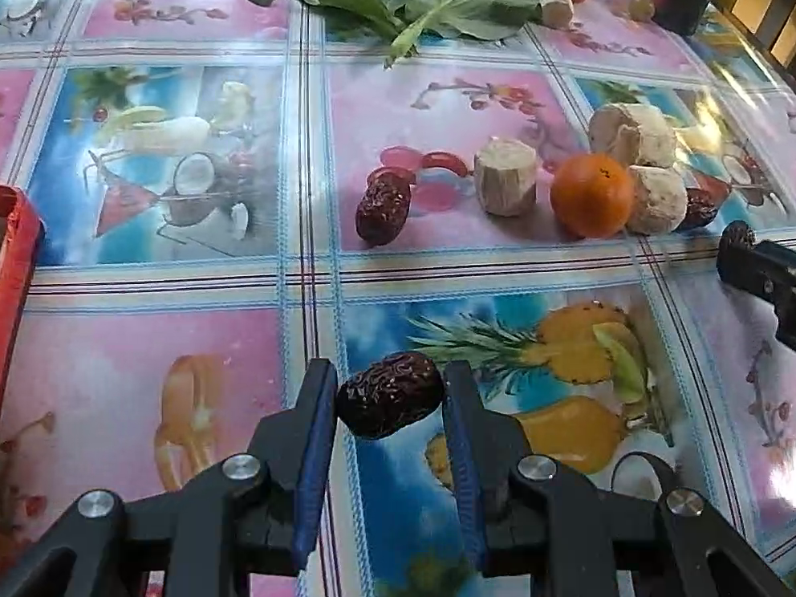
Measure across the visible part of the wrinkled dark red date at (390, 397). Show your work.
Physical size ≈ 1.8 cm
Opposite edges: (373, 362), (405, 427)
Size in the image = √((405 - 373)² + (427 - 362)²) = 72 px
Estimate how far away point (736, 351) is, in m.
0.171
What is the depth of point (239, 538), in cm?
6.2
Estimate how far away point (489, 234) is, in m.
0.194
